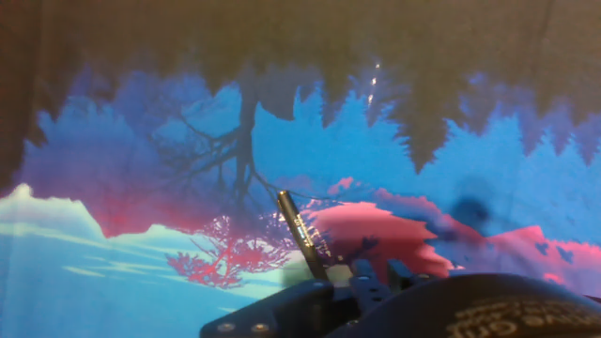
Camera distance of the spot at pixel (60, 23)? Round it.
40 centimeters
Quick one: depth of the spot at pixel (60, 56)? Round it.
41 centimeters
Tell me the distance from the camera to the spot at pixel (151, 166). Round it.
40 centimeters
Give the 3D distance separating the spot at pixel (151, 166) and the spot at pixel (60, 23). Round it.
16 centimeters
